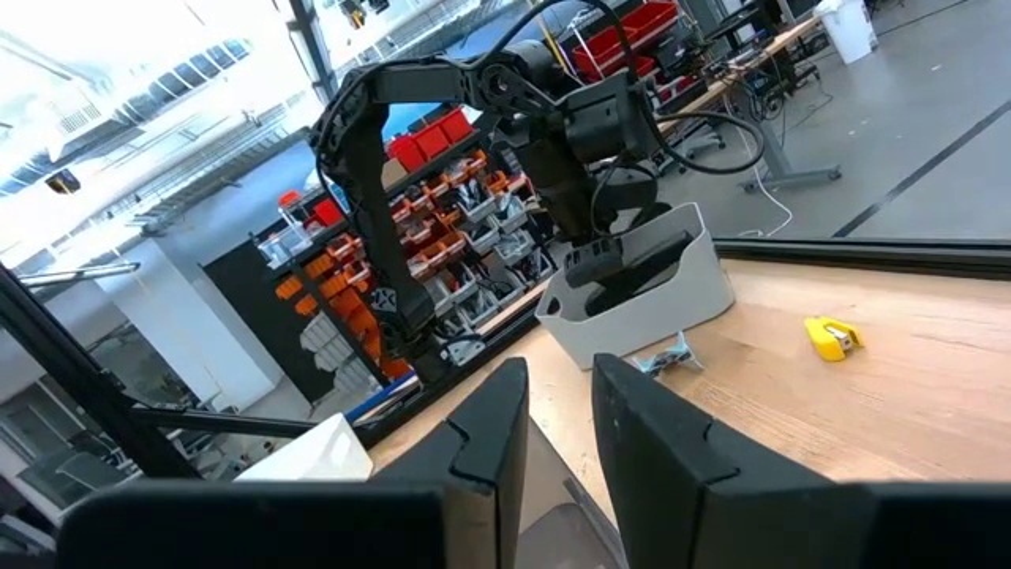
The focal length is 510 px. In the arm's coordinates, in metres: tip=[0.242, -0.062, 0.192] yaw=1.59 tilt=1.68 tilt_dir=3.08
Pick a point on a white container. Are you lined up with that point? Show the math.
White container: pixel (664, 293)
Going straight down, the gripper lands: below the image
Gap right in the image ≈ 0.078 m
Gap up in the image ≈ 0.374 m
Image right, in the arm's axes = (cos(yaw), sin(yaw)) = (cos(1.59), sin(1.59)) = (-0.019, 1.000)
Image up, in the arm's axes = (-sin(yaw), cos(yaw)) = (-1.000, -0.019)
Move = gap right × image right + gap up × image up = 0.078 × (-0.019, 1.000) + 0.374 × (-1.000, -0.019) = (-0.375, 0.071) m
Goal = tip + move = (0.242, -0.062) + (-0.375, 0.071) = (-0.133, 0.009) m
Length of the move = √((-0.375)² + 0.071²) = 0.382 m
Lined up (within 0.02 m)? 0.382 ≥ 0.02, so no
